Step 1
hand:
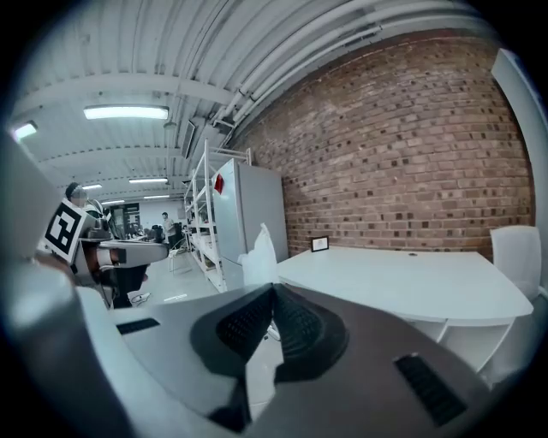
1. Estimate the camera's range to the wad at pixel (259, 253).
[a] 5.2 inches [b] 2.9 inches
a
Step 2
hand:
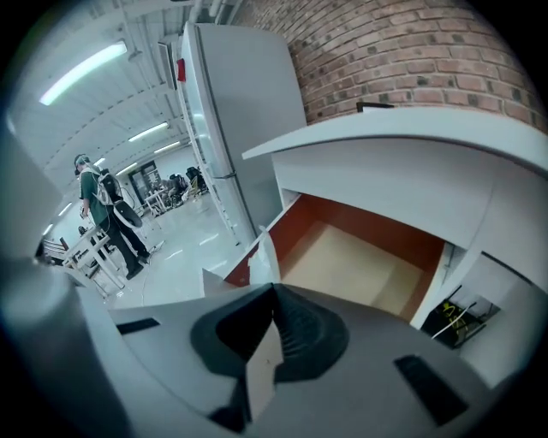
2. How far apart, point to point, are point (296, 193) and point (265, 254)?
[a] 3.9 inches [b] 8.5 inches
b
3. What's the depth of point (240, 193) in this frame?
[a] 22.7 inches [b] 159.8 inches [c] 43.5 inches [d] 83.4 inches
a
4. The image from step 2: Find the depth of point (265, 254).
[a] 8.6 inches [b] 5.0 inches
b
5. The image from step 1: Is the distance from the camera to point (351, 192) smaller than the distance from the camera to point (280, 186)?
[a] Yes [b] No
a
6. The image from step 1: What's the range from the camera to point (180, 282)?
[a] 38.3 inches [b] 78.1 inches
b
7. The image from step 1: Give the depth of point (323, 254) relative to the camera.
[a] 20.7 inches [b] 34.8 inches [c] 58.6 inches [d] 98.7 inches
b
